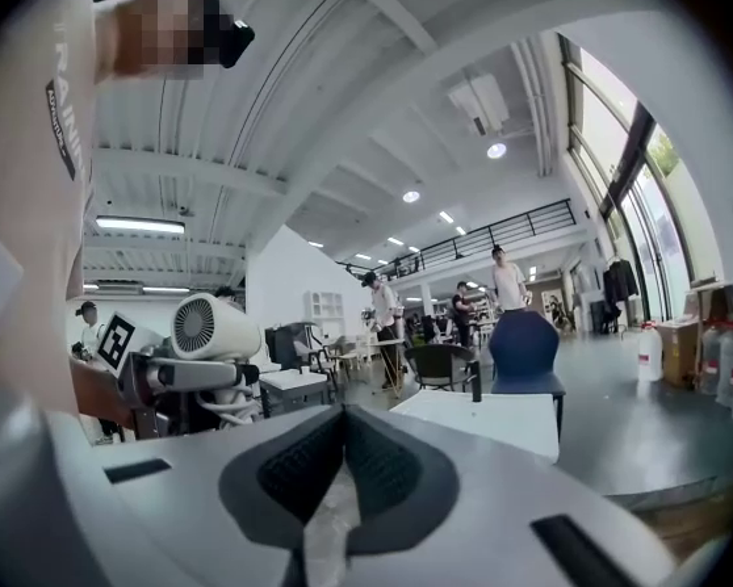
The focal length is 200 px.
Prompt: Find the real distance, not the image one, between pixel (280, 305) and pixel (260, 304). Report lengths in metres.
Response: 0.86 m.

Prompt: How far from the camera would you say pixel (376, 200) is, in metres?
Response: 7.57 m.

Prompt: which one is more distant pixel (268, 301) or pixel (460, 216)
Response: Pixel (460, 216).

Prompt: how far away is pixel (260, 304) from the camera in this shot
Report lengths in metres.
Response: 3.04 m.

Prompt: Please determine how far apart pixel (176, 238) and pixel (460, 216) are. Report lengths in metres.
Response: 8.03 m.

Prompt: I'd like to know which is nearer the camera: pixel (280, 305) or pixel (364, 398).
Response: Pixel (364, 398).

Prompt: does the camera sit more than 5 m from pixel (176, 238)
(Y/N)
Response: N.

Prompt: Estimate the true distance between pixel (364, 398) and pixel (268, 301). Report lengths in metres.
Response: 2.63 m.

